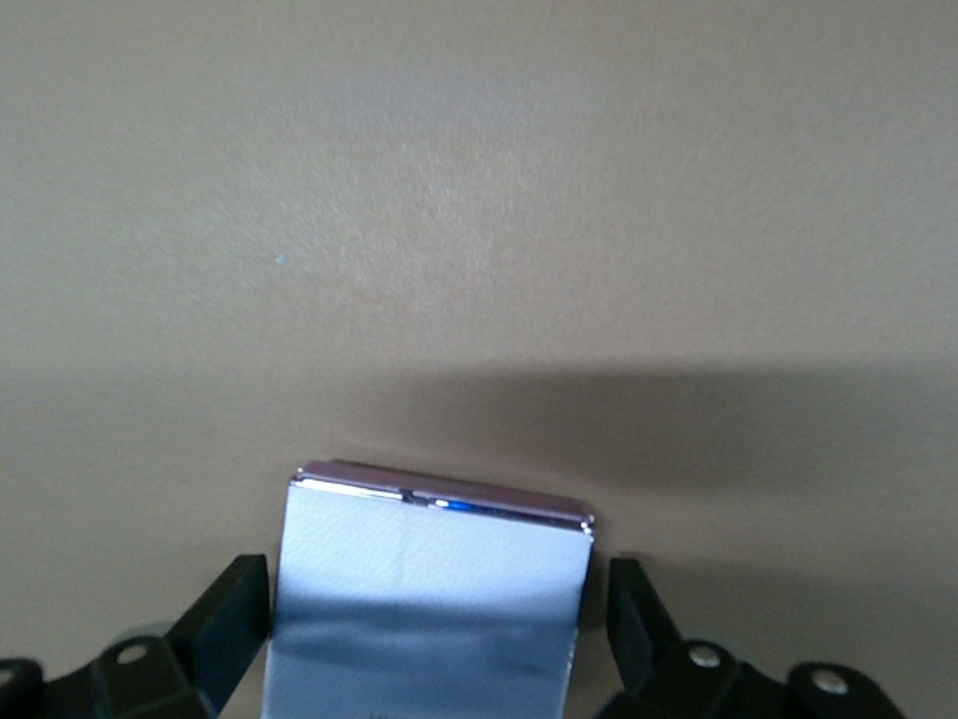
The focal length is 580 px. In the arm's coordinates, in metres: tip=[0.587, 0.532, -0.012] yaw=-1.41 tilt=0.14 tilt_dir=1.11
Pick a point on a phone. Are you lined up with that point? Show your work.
Phone: pixel (427, 599)
Spot straight below the gripper: (444, 572)
Offset right in the image: about 0.001 m
Offset up in the image: about 0.005 m (measured in the arm's xy plane; from this camera angle, the point appears below the landing spot)
Image right, in the arm's axes = (cos(yaw), sin(yaw)) = (cos(-1.41), sin(-1.41)) = (0.160, -0.987)
Image up, in the arm's axes = (-sin(yaw), cos(yaw)) = (0.987, 0.160)
Move = offset right * image right + offset up * image up = 0.001 * (0.160, -0.987) + 0.005 * (0.987, 0.160) = (0.005, 0.000) m
New position = tip + move = (0.587, 0.532) + (0.005, 0.000) = (0.592, 0.532) m
Distance to move = sqrt(0.005^2 + 0.000^2) = 0.005 m
Lined up (within 0.02 m)? 0.005 < 0.02, so yes
